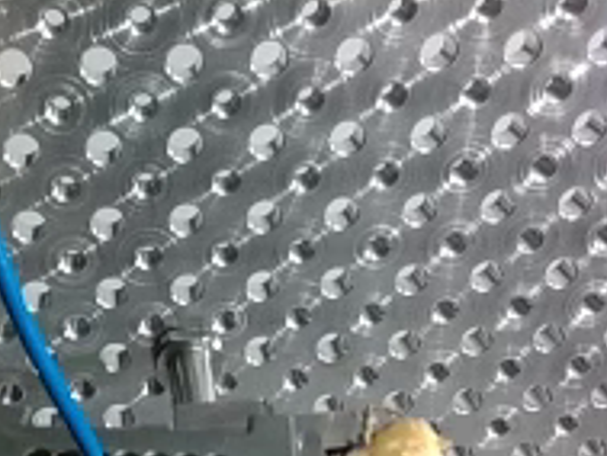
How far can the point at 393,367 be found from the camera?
0.898 ft

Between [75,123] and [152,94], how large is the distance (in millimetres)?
20

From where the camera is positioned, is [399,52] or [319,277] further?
[319,277]

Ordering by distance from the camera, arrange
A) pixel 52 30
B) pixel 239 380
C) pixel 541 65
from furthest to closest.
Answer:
pixel 239 380, pixel 541 65, pixel 52 30

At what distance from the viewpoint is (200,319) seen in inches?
10.13

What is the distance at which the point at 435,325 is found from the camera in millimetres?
271

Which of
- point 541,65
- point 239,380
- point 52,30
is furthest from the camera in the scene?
point 239,380

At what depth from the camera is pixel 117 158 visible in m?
0.23

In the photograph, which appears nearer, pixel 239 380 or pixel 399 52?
pixel 399 52

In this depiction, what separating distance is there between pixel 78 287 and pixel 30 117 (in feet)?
0.15

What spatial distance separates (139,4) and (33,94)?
0.106 feet

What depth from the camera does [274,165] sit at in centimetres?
24.3

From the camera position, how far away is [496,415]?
0.938ft

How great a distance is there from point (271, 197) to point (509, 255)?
66mm

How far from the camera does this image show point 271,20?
9.00 inches

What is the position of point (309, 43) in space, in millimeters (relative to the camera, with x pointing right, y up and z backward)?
(1, 43, -233)

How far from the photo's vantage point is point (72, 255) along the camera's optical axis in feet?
0.80

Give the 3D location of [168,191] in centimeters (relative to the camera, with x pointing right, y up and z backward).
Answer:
(-3.3, 0.9, -24.1)

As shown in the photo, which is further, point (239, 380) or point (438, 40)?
point (239, 380)

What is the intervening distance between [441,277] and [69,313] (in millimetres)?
99

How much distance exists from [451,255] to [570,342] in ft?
0.15

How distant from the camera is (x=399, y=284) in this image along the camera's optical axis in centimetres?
26.3

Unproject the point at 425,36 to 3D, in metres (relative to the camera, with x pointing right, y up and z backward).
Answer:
(0.028, 0.044, -0.237)
